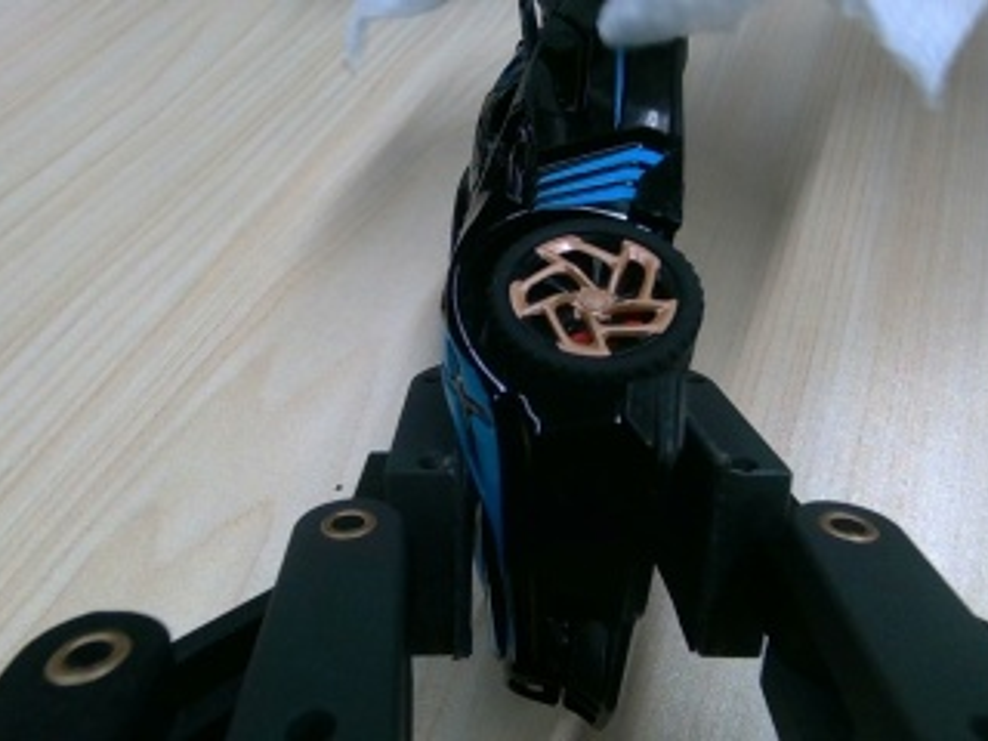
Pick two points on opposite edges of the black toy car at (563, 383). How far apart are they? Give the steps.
Actual size: about 8.6 cm
Edge pixels: (526, 693), (604, 43)
Apparent size = sqrt((604 - 526)^2 + (693 - 43)^2) = 655 px
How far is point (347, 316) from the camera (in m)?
0.157
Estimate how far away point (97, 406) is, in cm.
14.8
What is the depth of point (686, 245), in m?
0.160
